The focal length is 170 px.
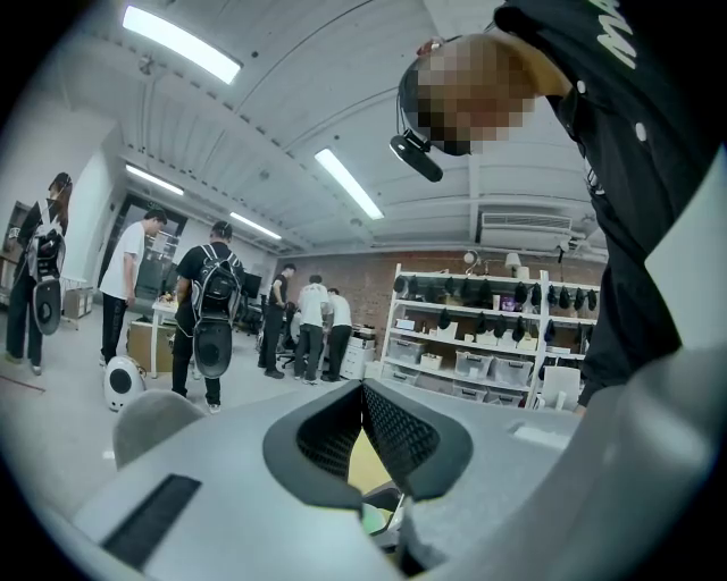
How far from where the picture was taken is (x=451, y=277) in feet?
7.080

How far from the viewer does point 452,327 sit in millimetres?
2068

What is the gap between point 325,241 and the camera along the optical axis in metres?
4.524

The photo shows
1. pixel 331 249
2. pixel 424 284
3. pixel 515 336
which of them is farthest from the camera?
pixel 331 249

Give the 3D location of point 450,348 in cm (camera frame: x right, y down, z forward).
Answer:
(136.3, 87.6, 242.6)

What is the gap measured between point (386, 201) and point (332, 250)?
2164 millimetres

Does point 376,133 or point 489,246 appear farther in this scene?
point 489,246

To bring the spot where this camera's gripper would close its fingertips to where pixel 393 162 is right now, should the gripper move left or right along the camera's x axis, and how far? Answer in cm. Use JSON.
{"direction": "right", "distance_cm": 36.4}

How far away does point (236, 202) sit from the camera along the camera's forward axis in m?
2.999

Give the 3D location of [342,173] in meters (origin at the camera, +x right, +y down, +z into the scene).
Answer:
(-0.211, -1.269, 1.596)

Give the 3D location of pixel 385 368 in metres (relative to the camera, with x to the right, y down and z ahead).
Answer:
(0.352, 1.153, 2.473)

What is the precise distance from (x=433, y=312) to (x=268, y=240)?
470.4 centimetres

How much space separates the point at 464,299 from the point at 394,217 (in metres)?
1.816

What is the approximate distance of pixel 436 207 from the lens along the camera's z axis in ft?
7.691

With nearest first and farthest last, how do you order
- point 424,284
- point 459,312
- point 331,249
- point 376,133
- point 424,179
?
point 376,133, point 424,179, point 459,312, point 424,284, point 331,249

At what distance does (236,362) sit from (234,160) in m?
3.169

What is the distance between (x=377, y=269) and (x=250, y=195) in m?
3.011

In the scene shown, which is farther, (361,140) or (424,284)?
(424,284)

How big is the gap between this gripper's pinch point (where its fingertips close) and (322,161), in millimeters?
1969

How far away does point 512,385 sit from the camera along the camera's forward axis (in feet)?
4.900

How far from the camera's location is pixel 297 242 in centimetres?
446.4

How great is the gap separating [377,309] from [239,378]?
2.595 m

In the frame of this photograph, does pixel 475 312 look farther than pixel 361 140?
Yes

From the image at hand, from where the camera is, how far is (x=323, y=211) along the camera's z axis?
10.225ft

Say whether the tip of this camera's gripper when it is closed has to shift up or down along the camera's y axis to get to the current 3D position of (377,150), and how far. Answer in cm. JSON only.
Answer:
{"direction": "up", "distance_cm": 166.1}

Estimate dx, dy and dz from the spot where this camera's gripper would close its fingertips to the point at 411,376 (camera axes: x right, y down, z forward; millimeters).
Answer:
(653, 1071, 2015)

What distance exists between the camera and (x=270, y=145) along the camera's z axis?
5.131 feet
